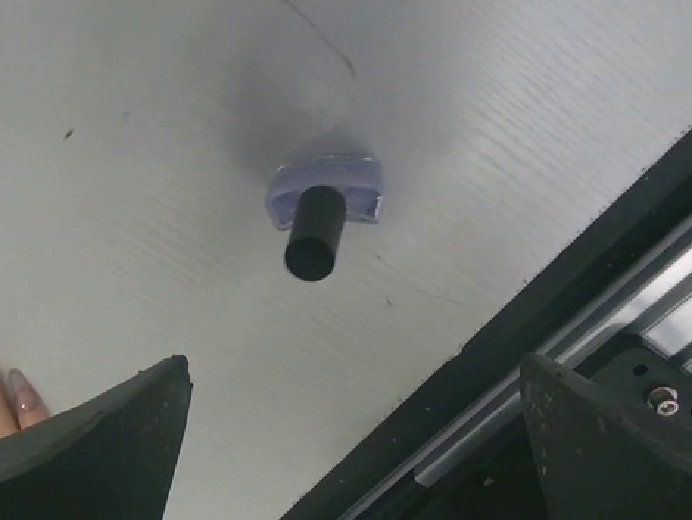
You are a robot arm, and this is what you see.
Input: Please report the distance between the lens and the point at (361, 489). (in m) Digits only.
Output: 0.311
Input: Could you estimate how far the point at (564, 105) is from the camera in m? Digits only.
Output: 0.203
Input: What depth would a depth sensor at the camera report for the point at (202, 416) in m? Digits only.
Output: 0.283
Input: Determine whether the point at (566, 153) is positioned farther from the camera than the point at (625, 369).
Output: no
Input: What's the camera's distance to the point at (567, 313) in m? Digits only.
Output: 0.248
